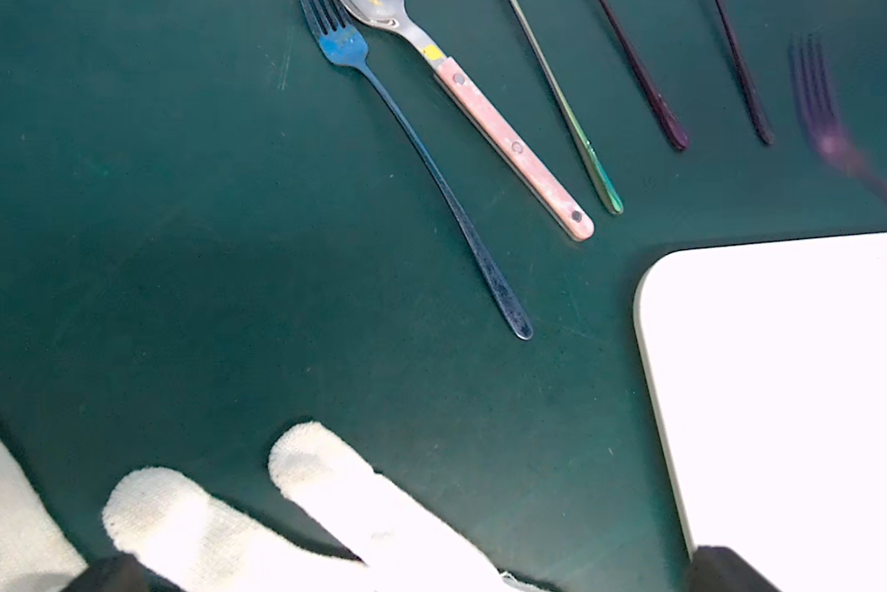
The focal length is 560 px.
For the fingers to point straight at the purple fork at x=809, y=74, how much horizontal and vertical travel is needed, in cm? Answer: Getting the TCP in line with the purple fork at x=809, y=74 takes 26.6 centimeters right and 0.4 centimeters up.
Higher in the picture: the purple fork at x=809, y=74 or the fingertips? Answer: In the picture, the purple fork at x=809, y=74 appears higher than the fingertips.
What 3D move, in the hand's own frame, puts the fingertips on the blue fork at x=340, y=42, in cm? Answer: In the end effector's own frame, reaching the blue fork at x=340, y=42 takes a move of 3.9 centimeters left, 3.8 centimeters up and 23.5 centimeters forward.
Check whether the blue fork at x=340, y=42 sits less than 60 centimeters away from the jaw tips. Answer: yes
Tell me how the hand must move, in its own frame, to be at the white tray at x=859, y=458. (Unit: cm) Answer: In the end effector's frame, the offset from the fingertips to the white tray at x=859, y=458 is 23.8 centimeters right, 15.0 centimeters down and 15.5 centimeters forward.
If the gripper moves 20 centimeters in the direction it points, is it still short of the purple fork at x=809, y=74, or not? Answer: yes
